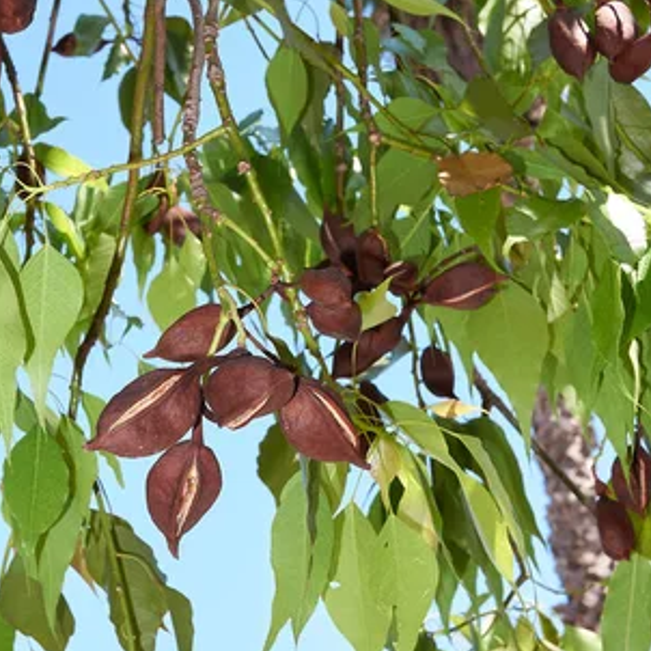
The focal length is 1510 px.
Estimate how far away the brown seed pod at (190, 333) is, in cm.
54.1
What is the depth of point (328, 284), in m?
0.58
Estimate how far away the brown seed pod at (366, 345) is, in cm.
68.4
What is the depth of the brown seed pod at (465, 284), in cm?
68.4
